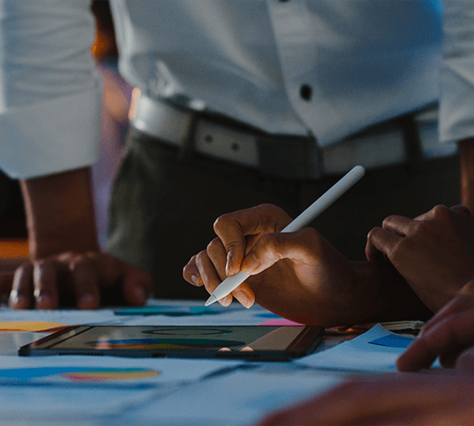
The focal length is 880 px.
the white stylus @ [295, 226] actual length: 15.4 centimeters
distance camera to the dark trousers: 104.1 centimeters
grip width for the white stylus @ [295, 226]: 0.8 centimeters
